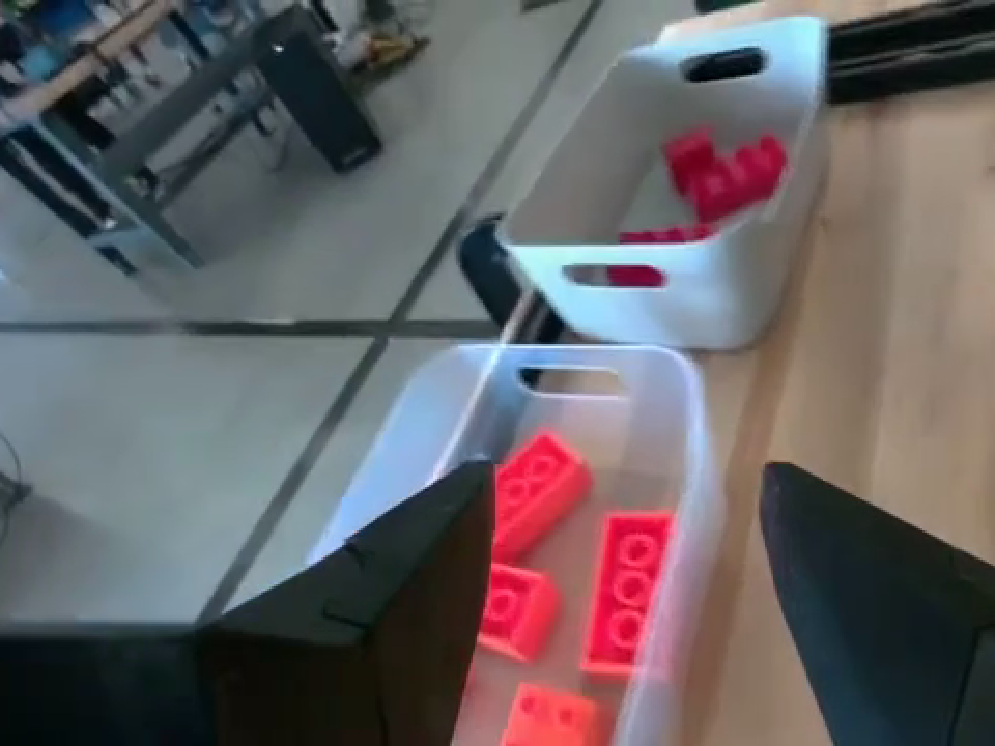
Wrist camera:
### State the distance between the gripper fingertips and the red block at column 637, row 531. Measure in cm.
roughly 17.9 centimetres

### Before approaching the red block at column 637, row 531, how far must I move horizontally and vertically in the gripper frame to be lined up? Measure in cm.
right by 1.4 centimetres and down by 10.1 centimetres

